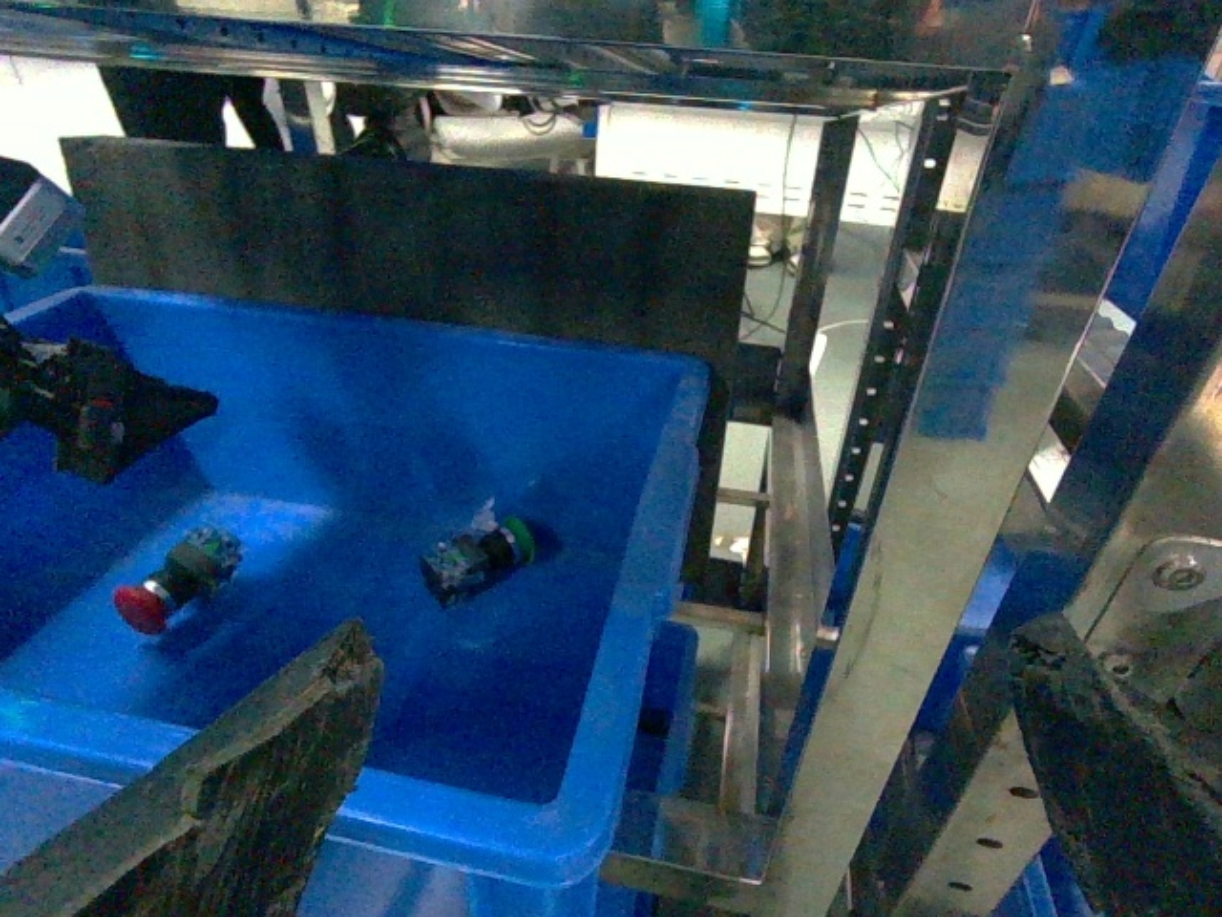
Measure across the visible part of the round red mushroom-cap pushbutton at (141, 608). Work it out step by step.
Physical size ≈ 3.6 cm
Edge pixels: (115, 591), (166, 625)
Size in pixels = √((166 − 115)² + (625 − 591)²) = 61 px
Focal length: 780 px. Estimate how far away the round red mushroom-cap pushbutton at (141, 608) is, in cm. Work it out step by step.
Distance = focal length × physical size ÷ size in pixels = 780 × 3.6 ÷ 61 = 46.0 cm
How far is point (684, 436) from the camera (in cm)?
41.4
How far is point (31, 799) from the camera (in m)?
0.27
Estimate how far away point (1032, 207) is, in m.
0.18
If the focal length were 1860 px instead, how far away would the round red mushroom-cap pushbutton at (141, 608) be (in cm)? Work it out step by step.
Distance = focal length × physical size ÷ size in pixels = 1860 × 3.6 ÷ 61 = 109.8 cm
